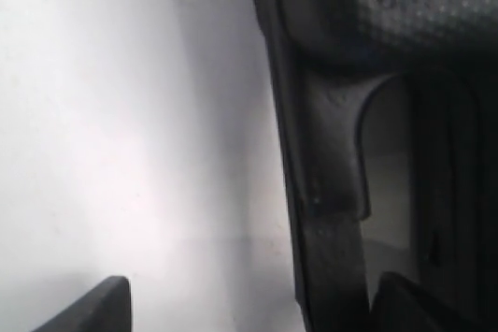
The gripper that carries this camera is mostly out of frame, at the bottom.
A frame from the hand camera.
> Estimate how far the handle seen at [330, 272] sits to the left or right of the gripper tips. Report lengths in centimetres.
right 1.7 cm
